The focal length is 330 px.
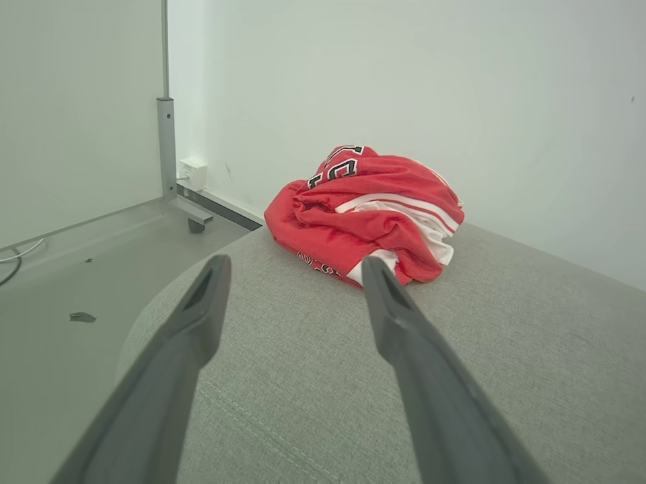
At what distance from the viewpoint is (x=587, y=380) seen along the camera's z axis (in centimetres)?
28.9

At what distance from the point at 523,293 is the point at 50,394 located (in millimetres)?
707

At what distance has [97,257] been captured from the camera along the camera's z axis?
800 mm

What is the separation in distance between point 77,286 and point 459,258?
799mm

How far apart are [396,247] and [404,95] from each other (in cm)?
51.7

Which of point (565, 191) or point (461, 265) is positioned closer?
point (461, 265)

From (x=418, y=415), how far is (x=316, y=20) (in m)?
0.888

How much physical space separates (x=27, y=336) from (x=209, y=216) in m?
0.547

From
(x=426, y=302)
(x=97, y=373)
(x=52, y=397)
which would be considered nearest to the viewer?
(x=426, y=302)

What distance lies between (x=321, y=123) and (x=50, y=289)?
76.2 centimetres

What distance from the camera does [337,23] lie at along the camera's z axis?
29.54 inches

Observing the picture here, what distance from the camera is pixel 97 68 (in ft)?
2.304

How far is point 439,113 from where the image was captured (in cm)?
72.0

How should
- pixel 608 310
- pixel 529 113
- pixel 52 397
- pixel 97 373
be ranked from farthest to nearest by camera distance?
pixel 529 113 → pixel 97 373 → pixel 52 397 → pixel 608 310

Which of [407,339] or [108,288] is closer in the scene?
[407,339]

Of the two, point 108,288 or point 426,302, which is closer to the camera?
point 426,302

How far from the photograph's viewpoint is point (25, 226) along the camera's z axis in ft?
2.190

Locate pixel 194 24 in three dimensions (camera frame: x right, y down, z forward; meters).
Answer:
(-0.364, -0.622, 0.900)

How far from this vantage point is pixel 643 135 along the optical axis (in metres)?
0.589

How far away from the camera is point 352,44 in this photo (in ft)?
2.460

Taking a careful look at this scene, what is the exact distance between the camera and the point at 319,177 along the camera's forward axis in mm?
391

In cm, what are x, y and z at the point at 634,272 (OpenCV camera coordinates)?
(58.9, 5.8, 65.5)

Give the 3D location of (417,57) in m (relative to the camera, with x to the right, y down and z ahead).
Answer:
(0.194, -0.381, 0.704)
